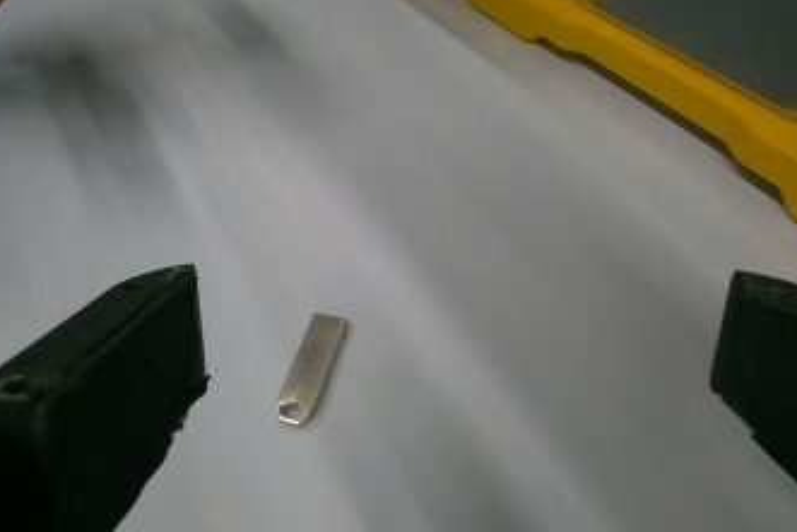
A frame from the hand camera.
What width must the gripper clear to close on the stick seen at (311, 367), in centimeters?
Somewhere near 1.4 centimeters.
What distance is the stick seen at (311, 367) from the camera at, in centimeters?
About 17.3 centimeters from the camera.
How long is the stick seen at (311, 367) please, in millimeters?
Probably 38 millimeters.
